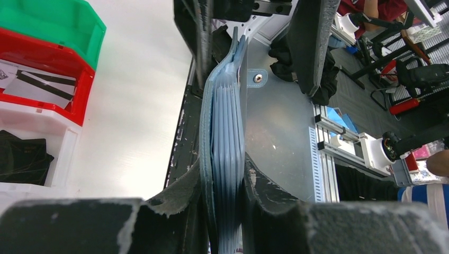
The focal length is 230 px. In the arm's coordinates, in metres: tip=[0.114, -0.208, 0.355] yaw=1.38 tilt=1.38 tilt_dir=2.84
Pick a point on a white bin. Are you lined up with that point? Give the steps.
White bin: pixel (58, 143)
Going straight down, the gripper lands at: (130, 211)
Error right in the image ≈ -0.139 m
Error up in the image ≈ 0.103 m
Image right, in the arm's axes = (cos(yaw), sin(yaw)) = (cos(1.38), sin(1.38)) = (0.190, 0.982)
Image up, in the arm's axes = (-sin(yaw), cos(yaw)) = (-0.982, 0.190)
Move = error right * image right + error up * image up = -0.139 * (0.190, 0.982) + 0.103 * (-0.982, 0.190) = (-0.128, -0.117) m
Target = tip + move = (0.114, -0.208) + (-0.128, -0.117) = (-0.014, -0.325) m
Length of the move = sqrt((-0.128)^2 + (-0.117)^2) = 0.173 m
Lined up (within 0.02 m)? 0.173 >= 0.02, so no
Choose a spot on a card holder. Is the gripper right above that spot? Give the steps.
Card holder: pixel (226, 137)
Going straight down, the gripper lands at: (130, 211)
Error right in the image ≈ -0.024 m (as if seen from straight overhead; perspective puts the point's pixel right of the landing spot)
Error up in the image ≈ -0.009 m (as if seen from straight overhead; perspective puts the point's pixel above the landing spot)
Image right, in the arm's axes = (cos(yaw), sin(yaw)) = (cos(1.38), sin(1.38)) = (0.190, 0.982)
Image up, in the arm's axes = (-sin(yaw), cos(yaw)) = (-0.982, 0.190)
Move = error right * image right + error up * image up = -0.024 * (0.190, 0.982) + (-0.009) * (-0.982, 0.190) = (0.004, -0.025) m
Target = tip + move = (0.114, -0.208) + (0.004, -0.025) = (0.118, -0.233) m
Length of the move = sqrt(0.004^2 + (-0.025)^2) = 0.025 m
Lined up (within 0.02 m)? 0.025 >= 0.02, so no
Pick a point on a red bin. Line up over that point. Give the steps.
Red bin: pixel (79, 90)
Going straight down, the gripper lands at: (130, 211)
Error right in the image ≈ -0.130 m
Error up in the image ≈ 0.194 m
Image right, in the arm's axes = (cos(yaw), sin(yaw)) = (cos(1.38), sin(1.38)) = (0.190, 0.982)
Image up, in the arm's axes = (-sin(yaw), cos(yaw)) = (-0.982, 0.190)
Move = error right * image right + error up * image up = -0.130 * (0.190, 0.982) + 0.194 * (-0.982, 0.190) = (-0.215, -0.091) m
Target = tip + move = (0.114, -0.208) + (-0.215, -0.091) = (-0.101, -0.299) m
Length of the move = sqrt((-0.215)^2 + (-0.091)^2) = 0.233 m
Already lined up (within 0.02 m)? 0.233 >= 0.02, so no
